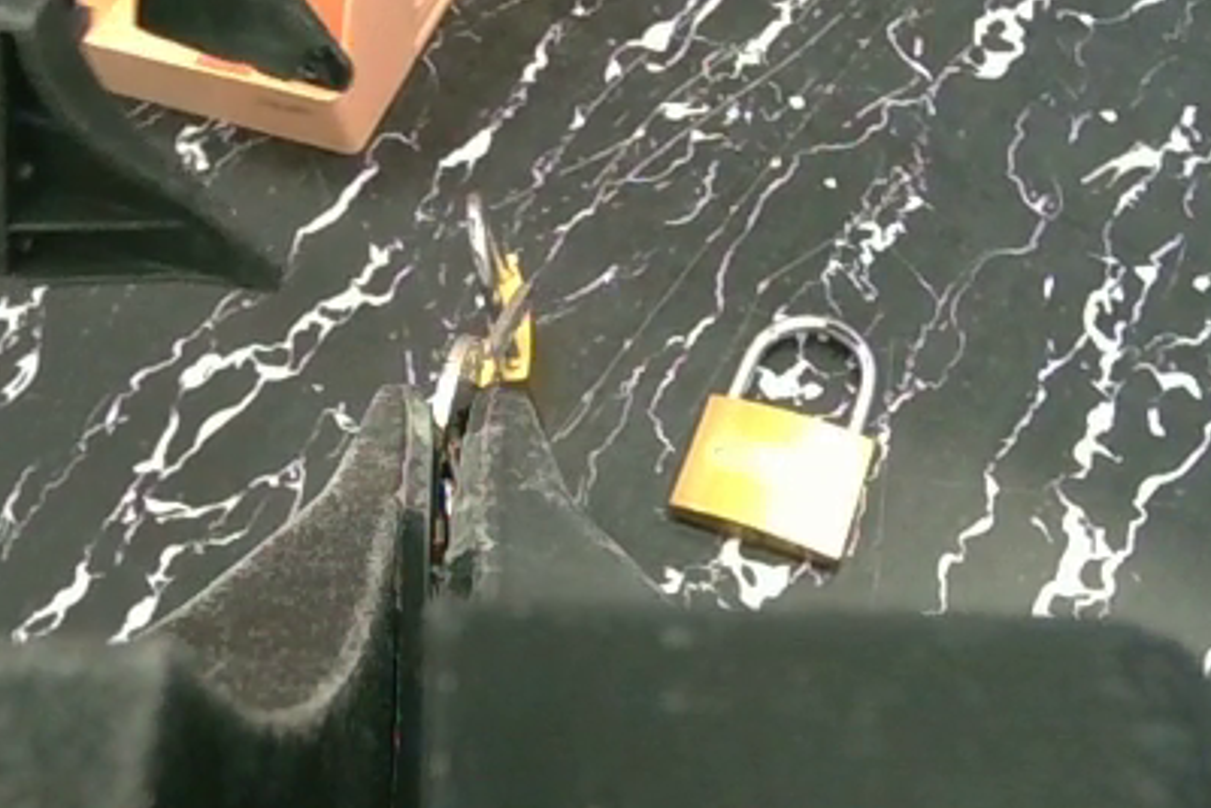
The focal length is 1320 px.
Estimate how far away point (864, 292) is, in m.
0.55
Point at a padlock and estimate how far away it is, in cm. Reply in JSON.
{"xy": [776, 467], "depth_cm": 50.2}
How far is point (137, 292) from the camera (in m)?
0.62
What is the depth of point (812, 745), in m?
0.03
